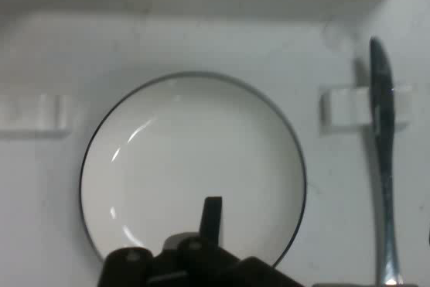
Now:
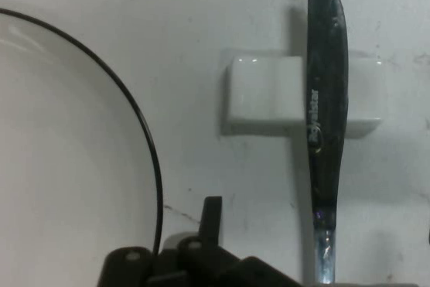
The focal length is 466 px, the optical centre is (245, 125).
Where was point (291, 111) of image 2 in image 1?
[363, 118]
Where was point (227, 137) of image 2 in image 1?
[325, 135]
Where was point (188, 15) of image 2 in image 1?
[297, 67]
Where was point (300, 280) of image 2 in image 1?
[372, 211]
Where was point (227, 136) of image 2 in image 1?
[325, 134]
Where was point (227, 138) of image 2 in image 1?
[325, 135]
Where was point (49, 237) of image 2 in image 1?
[233, 195]
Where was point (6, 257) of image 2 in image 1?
hidden
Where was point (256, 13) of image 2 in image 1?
[335, 63]
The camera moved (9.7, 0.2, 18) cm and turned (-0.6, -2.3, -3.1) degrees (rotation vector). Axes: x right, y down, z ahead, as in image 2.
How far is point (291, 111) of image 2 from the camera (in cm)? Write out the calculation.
Match in image 1: (363, 118)
Lens distortion: small
Without the rotation = (363, 118) rotated by (0.6, 2.3, 3.1) degrees = (383, 120)
Shift in x = 383 - 291 = 92 px
Pixels from centre = 383 - 245 = 138 px
Depth = (focal length · move right - pixels from centre · move ahead) / shift = (466 · 9.7 - 138 · 18) / 92 = (4520.2 - 2484) / 92 = 2036.2 / 92 = 22.1 cm
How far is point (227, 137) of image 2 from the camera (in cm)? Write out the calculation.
Match in image 1: (325, 135)
Lens distortion: small
Without the rotation = (325, 135) rotated by (0.6, 2.3, 3.1) degrees = (344, 135)
Shift in x = 344 - 227 = 117 px
Pixels from centre = 344 - 245 = 99 px
Depth = (focal length · move right - pixels from centre · move ahead) / shift = (466 · 9.7 - 99 · 18) / 117 = (4520.2 - 1782) / 117 = 2738.2 / 117 = 23.4 cm
